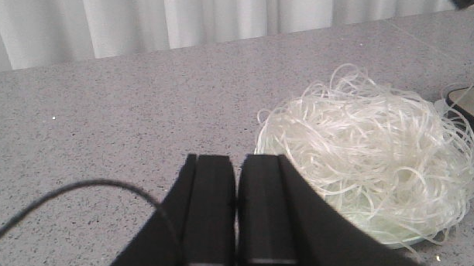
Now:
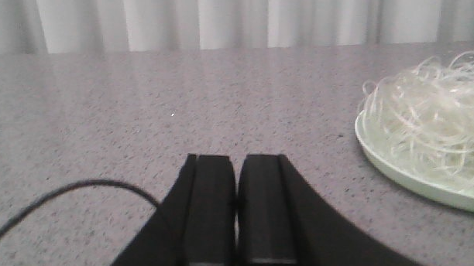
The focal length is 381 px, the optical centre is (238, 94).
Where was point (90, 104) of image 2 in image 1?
out of view
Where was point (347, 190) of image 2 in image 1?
hidden
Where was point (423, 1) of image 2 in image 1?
out of view
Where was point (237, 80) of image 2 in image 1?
[135, 97]
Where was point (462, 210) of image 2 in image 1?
hidden
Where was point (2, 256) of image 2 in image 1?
out of view
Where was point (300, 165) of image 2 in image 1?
hidden
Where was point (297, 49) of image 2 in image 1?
[198, 49]
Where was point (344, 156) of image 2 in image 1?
hidden
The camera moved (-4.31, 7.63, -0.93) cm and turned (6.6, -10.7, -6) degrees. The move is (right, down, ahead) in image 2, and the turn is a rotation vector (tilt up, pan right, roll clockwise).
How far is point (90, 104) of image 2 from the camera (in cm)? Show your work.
Match in image 1: out of view, so can't triangulate
Estimated depth ≈ 47.8 cm
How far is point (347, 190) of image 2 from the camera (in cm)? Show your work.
Match in image 1: hidden, so can't triangulate
Estimated depth ≈ 30.2 cm
